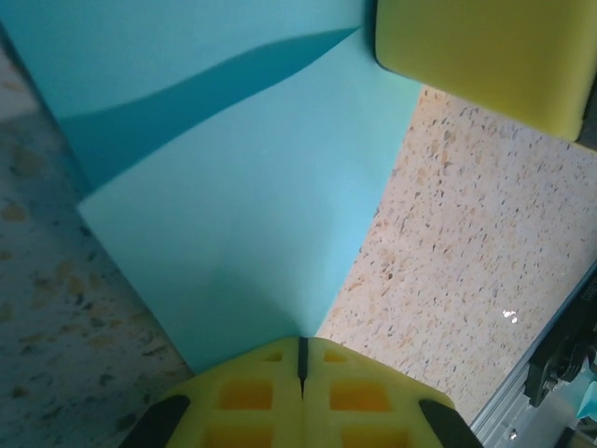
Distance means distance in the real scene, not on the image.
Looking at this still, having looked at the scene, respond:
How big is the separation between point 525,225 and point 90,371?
18.1cm

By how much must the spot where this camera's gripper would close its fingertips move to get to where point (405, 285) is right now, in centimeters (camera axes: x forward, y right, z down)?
(2.6, 3.4, -1.4)

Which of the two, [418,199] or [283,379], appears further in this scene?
[418,199]

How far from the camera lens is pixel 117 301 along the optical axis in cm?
6.1

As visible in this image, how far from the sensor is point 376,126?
0.085 metres

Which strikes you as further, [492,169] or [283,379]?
[492,169]

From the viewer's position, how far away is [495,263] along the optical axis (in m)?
0.162

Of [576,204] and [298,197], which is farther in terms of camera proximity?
[576,204]

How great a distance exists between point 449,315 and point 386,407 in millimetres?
96

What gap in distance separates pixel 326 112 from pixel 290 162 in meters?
0.013

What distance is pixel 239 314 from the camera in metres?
0.077

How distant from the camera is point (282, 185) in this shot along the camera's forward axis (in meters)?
0.074

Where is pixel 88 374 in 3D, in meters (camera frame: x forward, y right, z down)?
(0.062, -0.036, 0.026)

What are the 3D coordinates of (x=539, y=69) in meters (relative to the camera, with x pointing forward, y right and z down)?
(0.053, 0.036, -0.023)

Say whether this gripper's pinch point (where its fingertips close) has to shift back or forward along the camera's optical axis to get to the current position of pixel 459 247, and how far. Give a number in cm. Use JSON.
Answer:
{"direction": "forward", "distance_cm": 4.1}

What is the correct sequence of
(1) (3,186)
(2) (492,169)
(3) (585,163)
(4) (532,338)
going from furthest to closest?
(4) (532,338) > (3) (585,163) > (2) (492,169) > (1) (3,186)

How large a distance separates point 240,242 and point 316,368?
0.098 feet

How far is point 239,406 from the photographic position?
72mm

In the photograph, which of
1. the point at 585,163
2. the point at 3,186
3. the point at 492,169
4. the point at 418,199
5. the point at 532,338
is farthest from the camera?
the point at 532,338

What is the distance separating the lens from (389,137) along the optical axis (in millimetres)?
89

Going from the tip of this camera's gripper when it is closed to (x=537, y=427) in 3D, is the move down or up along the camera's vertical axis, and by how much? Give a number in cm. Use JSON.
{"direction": "down", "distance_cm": 18.8}

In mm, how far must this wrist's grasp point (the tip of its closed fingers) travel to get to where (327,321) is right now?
12

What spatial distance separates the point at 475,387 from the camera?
0.675 ft

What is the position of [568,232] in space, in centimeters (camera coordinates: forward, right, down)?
(22.1, 16.6, 0.6)

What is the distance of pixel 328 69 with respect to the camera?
7.1cm

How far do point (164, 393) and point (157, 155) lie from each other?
48 millimetres
